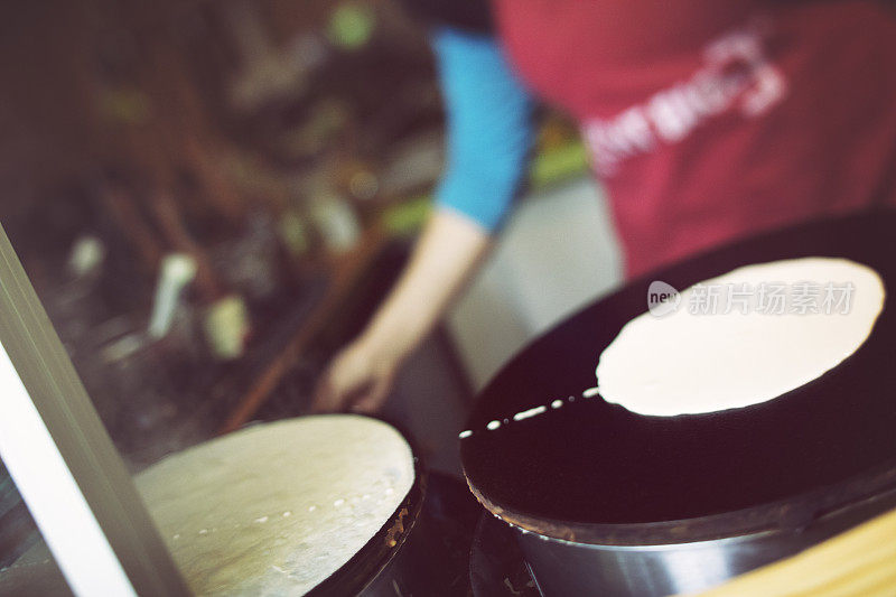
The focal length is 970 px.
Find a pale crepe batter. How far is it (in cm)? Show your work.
Location: (738, 343)
Edge pixels: (599, 388), (884, 296)
Size in the image = √((884 − 599)² + (388 − 296)²) = 299 px
Real size ≈ 26.5 cm
Depth = focal length × real size ÷ size in the image = 970 × 26.5 ÷ 299 = 86.0 cm
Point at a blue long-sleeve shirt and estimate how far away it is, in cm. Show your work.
Location: (481, 127)
Edge pixels: (472, 35), (490, 230)
Size in the image = √((490 − 472)² + (230 − 35)²) = 196 px
Real size ≈ 28.6 cm
Depth = focal length × real size ÷ size in the image = 970 × 28.6 ÷ 196 = 141.5 cm
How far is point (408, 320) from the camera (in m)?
1.254
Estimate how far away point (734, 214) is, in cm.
128.9
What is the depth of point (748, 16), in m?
1.257
